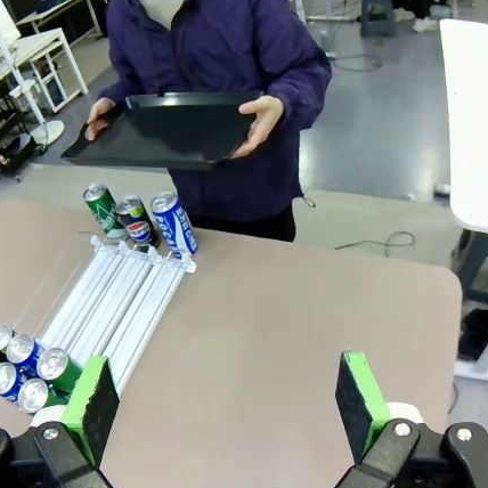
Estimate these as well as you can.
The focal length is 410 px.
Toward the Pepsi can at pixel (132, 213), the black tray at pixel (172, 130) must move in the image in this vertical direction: down.
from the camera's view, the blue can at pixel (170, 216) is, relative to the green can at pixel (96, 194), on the right.
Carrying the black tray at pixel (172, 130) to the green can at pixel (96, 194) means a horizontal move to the left in the frame.
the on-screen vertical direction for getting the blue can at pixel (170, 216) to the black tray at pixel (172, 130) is up
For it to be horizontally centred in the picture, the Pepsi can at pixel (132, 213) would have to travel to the right.
